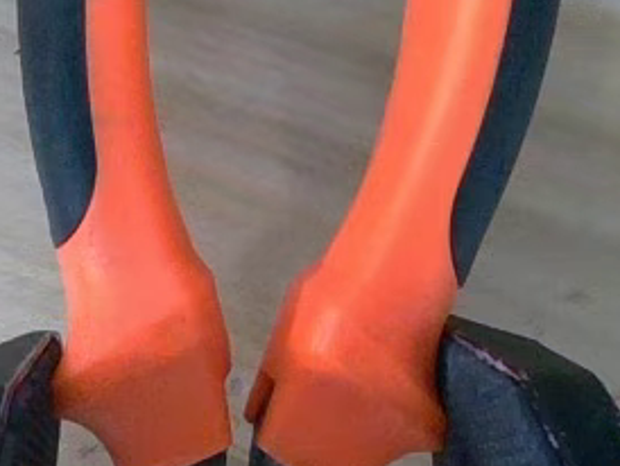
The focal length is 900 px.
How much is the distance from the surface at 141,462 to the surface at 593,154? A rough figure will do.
It's about 82 mm.

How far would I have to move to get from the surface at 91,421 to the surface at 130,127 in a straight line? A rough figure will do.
Approximately 30 mm.

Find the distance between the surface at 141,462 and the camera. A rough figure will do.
I'd estimate 90 mm.

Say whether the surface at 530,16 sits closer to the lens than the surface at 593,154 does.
yes

